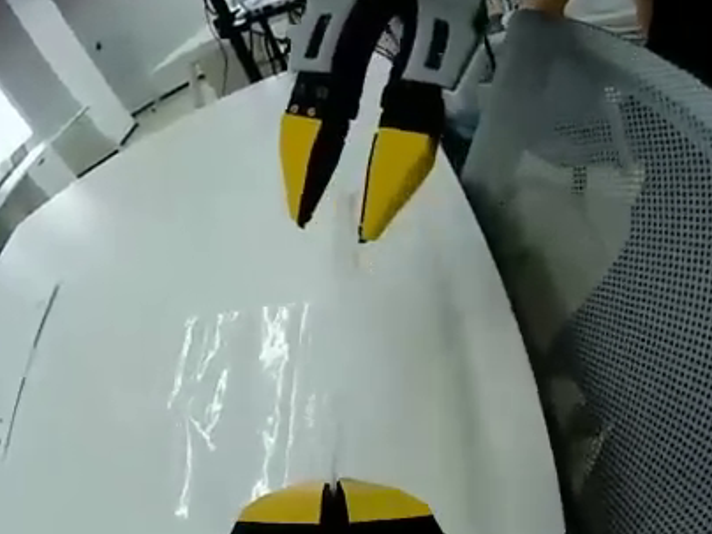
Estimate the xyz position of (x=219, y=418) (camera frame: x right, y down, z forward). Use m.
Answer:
(-0.100, 0.110, 0.244)

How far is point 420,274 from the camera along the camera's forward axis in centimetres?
27.8

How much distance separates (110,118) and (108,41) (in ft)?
4.070

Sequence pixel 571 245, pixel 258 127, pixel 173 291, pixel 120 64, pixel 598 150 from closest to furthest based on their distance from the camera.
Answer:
pixel 598 150 → pixel 571 245 → pixel 173 291 → pixel 258 127 → pixel 120 64

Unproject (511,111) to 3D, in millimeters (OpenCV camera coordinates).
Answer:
(123, -123, 256)

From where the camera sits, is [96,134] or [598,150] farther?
[96,134]

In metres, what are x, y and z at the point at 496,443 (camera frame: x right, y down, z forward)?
(0.083, 0.098, 0.186)

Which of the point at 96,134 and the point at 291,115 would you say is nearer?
the point at 291,115

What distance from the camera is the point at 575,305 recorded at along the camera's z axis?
0.673ft

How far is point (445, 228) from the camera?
0.985 ft

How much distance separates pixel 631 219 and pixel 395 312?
6.71 inches

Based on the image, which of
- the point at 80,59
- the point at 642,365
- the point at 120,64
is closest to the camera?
the point at 642,365

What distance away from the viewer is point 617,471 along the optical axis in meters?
0.141

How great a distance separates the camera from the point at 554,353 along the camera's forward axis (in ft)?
0.709

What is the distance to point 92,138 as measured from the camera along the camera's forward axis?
3102 millimetres

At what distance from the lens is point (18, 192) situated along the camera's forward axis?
2.005 m

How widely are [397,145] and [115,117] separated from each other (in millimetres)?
4616

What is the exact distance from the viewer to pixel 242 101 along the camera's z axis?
65.8 cm

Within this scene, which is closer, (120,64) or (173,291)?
(173,291)

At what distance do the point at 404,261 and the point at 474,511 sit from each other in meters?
0.187

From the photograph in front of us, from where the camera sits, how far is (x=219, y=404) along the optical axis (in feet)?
0.823

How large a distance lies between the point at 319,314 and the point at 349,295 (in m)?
0.027

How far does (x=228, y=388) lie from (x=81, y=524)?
0.203m
